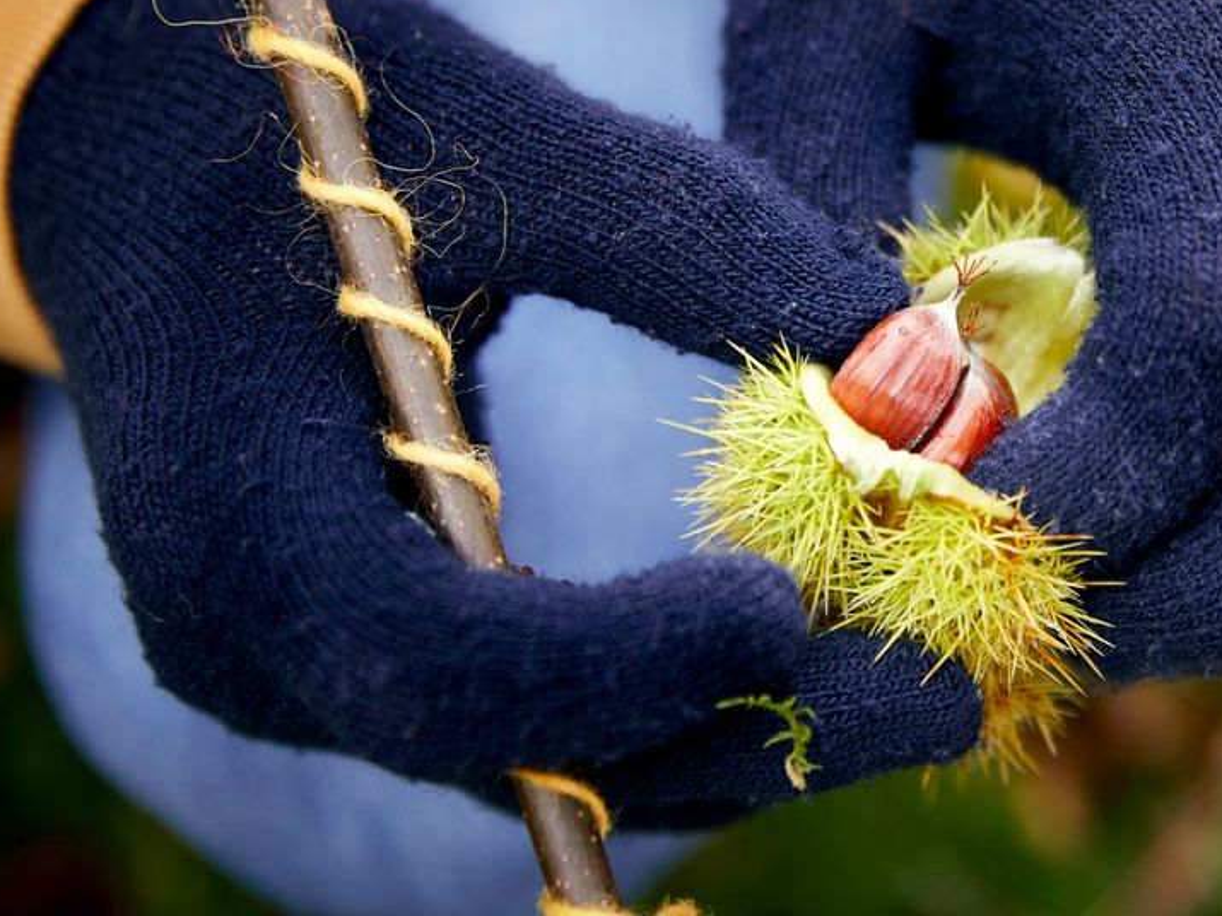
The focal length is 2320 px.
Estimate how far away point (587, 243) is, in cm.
35.1
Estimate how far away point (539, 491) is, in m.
0.42
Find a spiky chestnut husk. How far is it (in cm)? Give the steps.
Position in the image: (915, 504)
Edges: (927, 223), (988, 763)
Apparent size = √((988 − 927)² + (763 − 223)²) = 543 px
Physical size ≈ 8.1 cm
Distance = focal length × physical size ÷ apparent size = 2320 × 8.1 ÷ 543 = 34.6 cm
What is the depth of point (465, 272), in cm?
35.9
